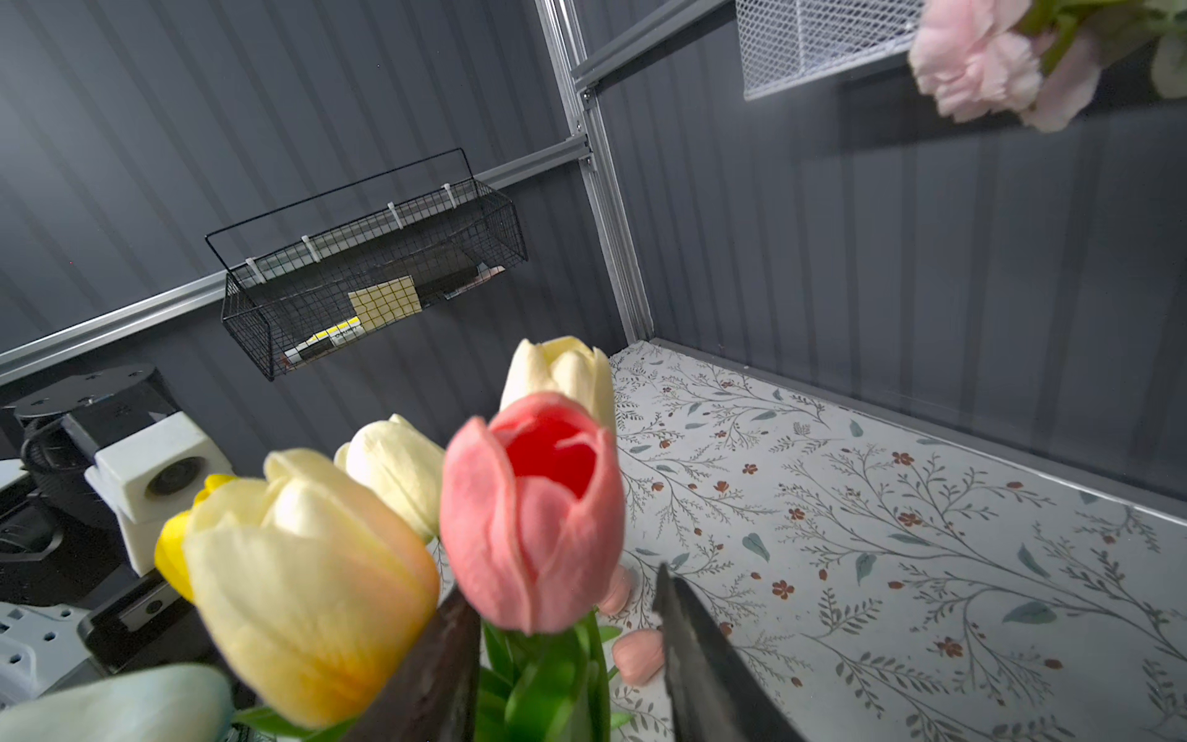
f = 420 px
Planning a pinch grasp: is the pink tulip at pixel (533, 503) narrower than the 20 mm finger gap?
Nope
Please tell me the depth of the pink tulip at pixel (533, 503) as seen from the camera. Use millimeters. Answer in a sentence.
Its depth is about 69 mm.
